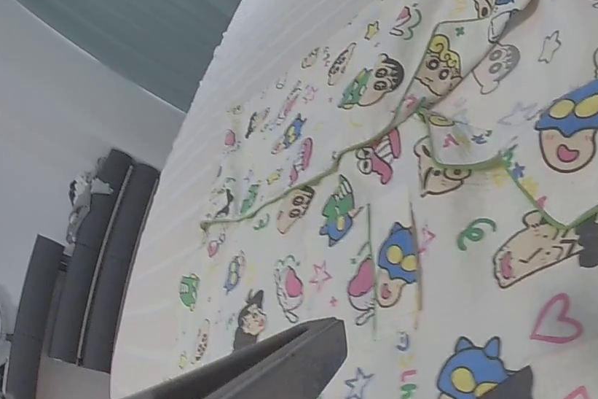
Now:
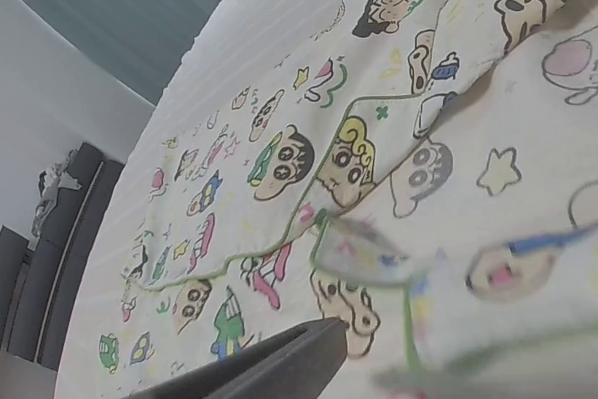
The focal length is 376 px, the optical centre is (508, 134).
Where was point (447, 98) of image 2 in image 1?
[511, 13]
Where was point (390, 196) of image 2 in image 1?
[475, 82]
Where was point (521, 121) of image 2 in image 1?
[564, 20]
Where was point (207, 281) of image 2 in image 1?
[309, 187]
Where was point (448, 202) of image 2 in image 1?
[520, 78]
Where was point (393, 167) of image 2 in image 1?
[474, 65]
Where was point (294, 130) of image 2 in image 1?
[385, 57]
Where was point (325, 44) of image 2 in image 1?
[393, 0]
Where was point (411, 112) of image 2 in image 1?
[483, 28]
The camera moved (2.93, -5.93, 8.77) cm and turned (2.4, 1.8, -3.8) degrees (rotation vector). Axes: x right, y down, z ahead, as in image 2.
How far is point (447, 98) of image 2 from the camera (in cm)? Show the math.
Same point in image 1: (511, 13)
Lens distortion: small
Corrected for the turn = (511, 13) rotated by (-2.4, -1.8, 3.8) degrees = (507, 30)
Parallax in y = 30 - 98 = -68 px
Pixels from centre = 30 - 134 = -104 px
Depth = (focal length × move down - pixels from centre × move ahead) / parallax = (376 × (-5.93) - (-104) × 8.77) / (-68) = (-2229.68 - (-912.08)) / (-68) = -1317.6 / (-68) = 19.4 cm
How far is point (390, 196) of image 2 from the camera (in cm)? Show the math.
Same point in image 1: (475, 82)
Lens distortion: small
Corrected for the turn = (475, 82) rotated by (-2.4, -1.8, 3.8) degrees = (466, 95)
Parallax in y = 95 - 196 = -101 px
Pixels from centre = 95 - 134 = -39 px
Depth = (focal length × move down - pixels from centre × move ahead) / parallax = (376 × (-5.93) - (-39) × 8.77) / (-101) = (-2229.68 - (-342.03)) / (-101) = -1887.65 / (-101) = 18.7 cm
